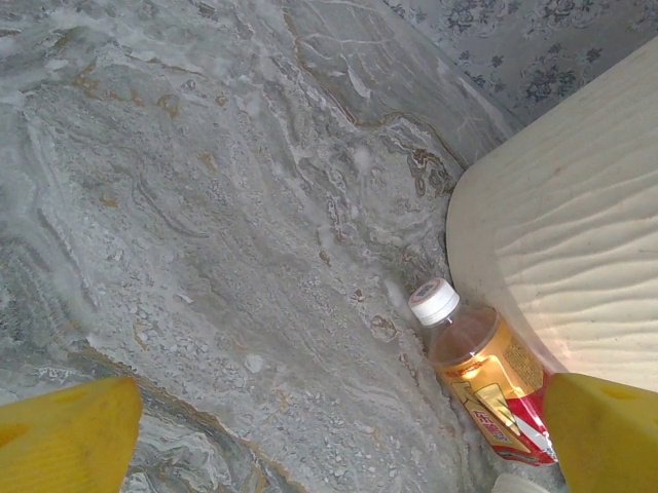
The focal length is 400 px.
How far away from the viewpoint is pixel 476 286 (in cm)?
29.4

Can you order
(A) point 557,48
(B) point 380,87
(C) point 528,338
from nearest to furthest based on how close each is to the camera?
(C) point 528,338 → (B) point 380,87 → (A) point 557,48

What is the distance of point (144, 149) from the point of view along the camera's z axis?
9.28 inches

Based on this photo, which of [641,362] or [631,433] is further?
[641,362]

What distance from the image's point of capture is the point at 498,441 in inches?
10.34

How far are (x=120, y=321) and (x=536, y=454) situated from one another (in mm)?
259

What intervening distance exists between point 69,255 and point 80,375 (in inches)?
2.36

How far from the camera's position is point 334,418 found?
0.801ft

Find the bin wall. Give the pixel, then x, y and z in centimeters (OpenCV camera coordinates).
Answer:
(576, 248), at (13.8, 0.1, 22.7)

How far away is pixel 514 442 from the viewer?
25.5 cm

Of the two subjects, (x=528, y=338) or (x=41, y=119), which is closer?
(x=41, y=119)

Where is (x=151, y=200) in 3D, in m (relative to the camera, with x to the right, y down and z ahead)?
(-0.104, -0.027, 0.230)

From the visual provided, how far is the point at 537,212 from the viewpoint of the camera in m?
0.25

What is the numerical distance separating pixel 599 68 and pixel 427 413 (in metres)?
0.37

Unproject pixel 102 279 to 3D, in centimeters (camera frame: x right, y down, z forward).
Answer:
(-12.0, 1.7, 20.7)

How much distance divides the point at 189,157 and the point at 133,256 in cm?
7.0

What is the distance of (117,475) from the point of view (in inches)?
3.35

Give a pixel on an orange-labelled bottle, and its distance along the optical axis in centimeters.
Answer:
(482, 373), 24.5 centimeters

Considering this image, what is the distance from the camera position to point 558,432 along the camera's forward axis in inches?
3.44
